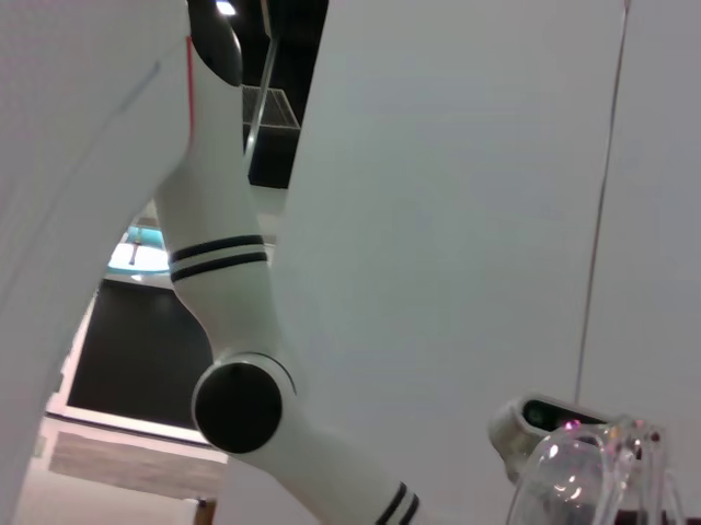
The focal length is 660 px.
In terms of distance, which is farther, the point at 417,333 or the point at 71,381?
the point at 71,381

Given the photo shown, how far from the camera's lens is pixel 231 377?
416mm

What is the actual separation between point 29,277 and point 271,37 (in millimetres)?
3427

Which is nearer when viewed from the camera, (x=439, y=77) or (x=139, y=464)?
(x=439, y=77)

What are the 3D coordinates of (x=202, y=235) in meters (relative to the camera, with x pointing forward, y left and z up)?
(0.426, 0.100, 0.018)

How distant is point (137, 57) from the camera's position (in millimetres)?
297

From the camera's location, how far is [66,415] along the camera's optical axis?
514.6 centimetres

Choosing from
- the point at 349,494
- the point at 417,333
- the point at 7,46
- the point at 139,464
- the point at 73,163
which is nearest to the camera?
the point at 7,46

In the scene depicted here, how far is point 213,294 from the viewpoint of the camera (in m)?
0.433

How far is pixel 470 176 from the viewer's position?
29.62 inches

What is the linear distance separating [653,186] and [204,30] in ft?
1.719

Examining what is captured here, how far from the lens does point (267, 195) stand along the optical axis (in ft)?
14.178

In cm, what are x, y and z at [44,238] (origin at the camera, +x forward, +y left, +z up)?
(25.5, 11.9, 1.0)

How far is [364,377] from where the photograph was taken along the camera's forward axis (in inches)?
28.14

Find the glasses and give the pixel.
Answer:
(592,475)

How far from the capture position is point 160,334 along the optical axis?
5192mm

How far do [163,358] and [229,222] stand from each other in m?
4.994

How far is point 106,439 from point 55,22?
537.1 cm
